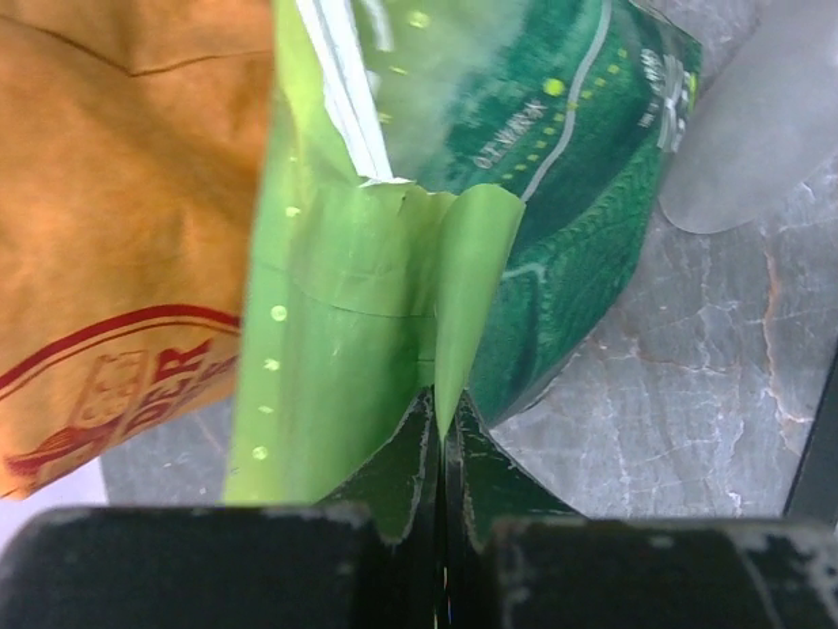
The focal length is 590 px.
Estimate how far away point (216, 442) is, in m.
0.456
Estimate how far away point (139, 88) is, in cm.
26.2
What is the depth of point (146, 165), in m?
0.224
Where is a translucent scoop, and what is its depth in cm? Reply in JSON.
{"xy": [829, 61], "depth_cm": 21.7}
